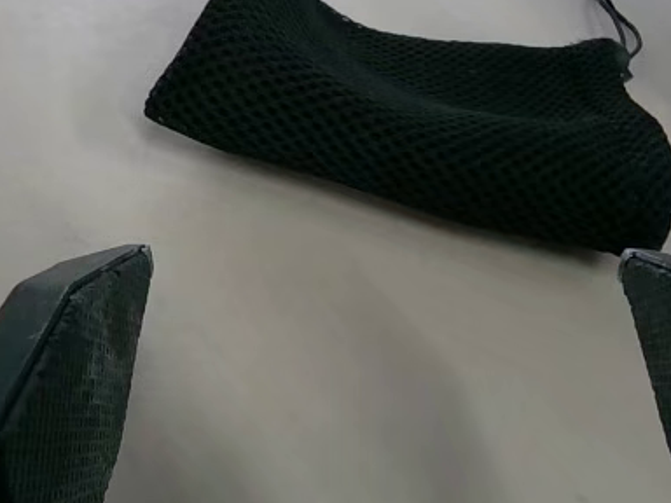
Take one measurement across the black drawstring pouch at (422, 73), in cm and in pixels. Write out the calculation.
Actual size ≈ 13.1 cm
Edge pixels: (192, 26), (656, 121)
Size in pixels = √((656 − 192)² + (121 − 26)²) = 474 px
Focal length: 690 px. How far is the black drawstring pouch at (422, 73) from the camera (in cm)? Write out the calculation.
Depth = focal length × actual size / size in pixels = 690 × 13.1 / 474 = 19.1 cm
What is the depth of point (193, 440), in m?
0.124
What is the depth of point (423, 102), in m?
0.197
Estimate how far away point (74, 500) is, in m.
0.073
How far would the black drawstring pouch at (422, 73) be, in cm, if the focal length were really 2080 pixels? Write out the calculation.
Depth = focal length × actual size / size in pixels = 2080 × 13.1 / 474 = 57.5 cm
